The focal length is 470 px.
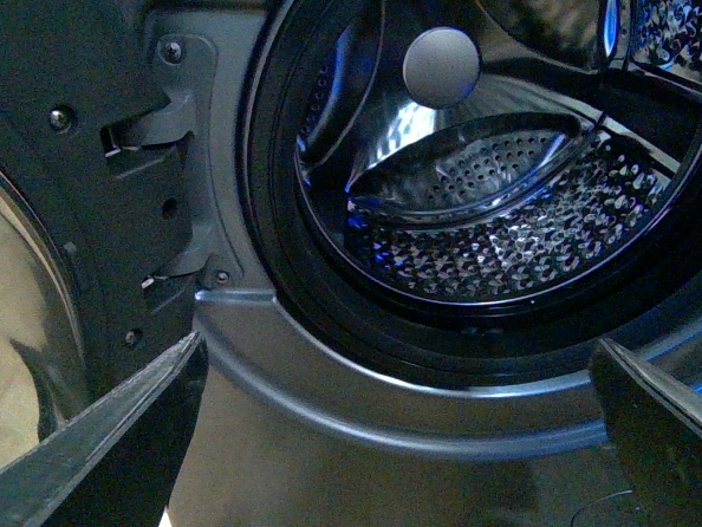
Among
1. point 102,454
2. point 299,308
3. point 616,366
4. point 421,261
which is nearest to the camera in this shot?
point 102,454

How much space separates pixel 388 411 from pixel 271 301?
0.153 meters

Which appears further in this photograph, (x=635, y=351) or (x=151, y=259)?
(x=635, y=351)

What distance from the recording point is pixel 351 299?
381 mm

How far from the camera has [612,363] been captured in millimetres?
91

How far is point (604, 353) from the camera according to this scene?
9.4 cm

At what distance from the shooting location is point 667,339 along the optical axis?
378 mm

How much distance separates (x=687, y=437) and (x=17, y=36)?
224 mm

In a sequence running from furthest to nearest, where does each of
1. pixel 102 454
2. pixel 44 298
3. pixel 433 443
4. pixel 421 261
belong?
1. pixel 421 261
2. pixel 433 443
3. pixel 44 298
4. pixel 102 454

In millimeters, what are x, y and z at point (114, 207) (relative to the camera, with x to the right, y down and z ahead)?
(-113, -27, 223)

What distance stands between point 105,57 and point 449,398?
348 millimetres

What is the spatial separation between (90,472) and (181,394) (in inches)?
0.93

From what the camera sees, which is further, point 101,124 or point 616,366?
point 101,124

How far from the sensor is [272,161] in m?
0.287

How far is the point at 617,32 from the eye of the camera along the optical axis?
64.6cm

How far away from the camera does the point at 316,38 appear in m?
0.253

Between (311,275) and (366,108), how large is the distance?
45.6 centimetres

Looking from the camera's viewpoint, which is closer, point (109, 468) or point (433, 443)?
point (109, 468)

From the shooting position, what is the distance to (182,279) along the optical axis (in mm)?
298

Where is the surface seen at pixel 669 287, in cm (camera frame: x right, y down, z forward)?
(26.4, 2.0, 38.7)

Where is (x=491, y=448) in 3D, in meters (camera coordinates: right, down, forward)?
(0.131, 0.173, 0.438)

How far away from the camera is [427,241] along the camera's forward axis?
2.264ft

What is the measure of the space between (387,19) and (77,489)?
27.00 inches
